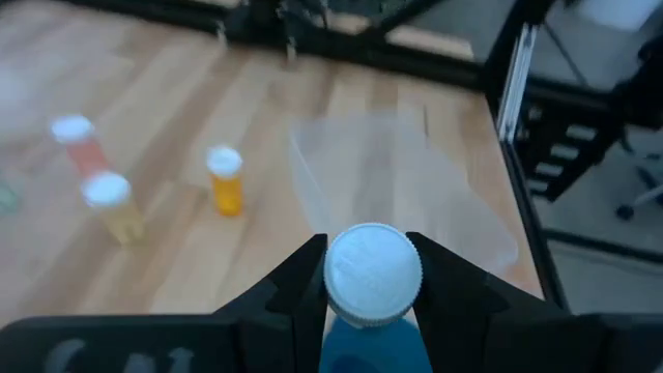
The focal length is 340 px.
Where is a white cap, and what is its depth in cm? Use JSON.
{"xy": [374, 273], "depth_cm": 8.8}
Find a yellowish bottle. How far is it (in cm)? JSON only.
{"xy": [224, 160], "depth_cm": 26.4}
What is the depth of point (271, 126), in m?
0.395
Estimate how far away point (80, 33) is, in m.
0.463
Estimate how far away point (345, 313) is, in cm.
8.5
